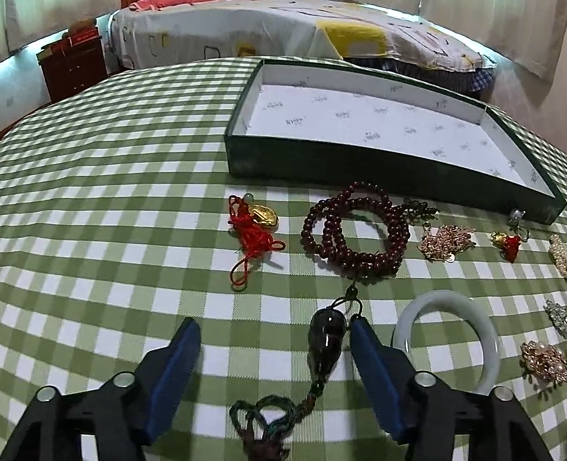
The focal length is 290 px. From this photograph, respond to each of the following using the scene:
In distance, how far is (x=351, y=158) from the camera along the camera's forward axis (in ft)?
0.60

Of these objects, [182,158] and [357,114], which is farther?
[357,114]

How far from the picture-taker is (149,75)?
37.9 centimetres

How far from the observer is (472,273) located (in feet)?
0.53

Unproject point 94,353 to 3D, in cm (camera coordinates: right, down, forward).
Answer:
(-9.7, 6.1, 11.3)

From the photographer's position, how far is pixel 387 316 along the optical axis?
0.14m

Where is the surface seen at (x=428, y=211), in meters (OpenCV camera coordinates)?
(0.106, -0.015, 0.190)

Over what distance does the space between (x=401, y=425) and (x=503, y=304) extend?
0.476 feet

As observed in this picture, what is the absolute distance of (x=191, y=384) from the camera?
0.11 metres

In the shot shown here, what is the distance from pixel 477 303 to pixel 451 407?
114 mm

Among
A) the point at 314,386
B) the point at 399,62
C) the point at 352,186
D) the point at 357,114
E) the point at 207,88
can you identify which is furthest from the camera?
the point at 399,62

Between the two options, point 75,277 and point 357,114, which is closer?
point 75,277

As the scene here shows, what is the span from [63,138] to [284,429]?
36.6 cm

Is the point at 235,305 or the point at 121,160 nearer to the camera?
the point at 235,305

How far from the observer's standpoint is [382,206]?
18.3cm

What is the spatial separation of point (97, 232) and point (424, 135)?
12.67 inches

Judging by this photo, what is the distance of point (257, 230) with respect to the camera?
15.8cm

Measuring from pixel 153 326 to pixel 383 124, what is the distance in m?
0.28

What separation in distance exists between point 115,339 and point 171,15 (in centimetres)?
120.8

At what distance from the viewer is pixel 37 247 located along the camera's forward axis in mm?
152

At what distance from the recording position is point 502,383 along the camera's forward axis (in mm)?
109

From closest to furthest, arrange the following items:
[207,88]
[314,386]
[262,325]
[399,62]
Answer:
[314,386] → [262,325] → [207,88] → [399,62]

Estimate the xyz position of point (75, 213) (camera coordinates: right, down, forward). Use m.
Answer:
(-0.157, -0.016, 0.176)
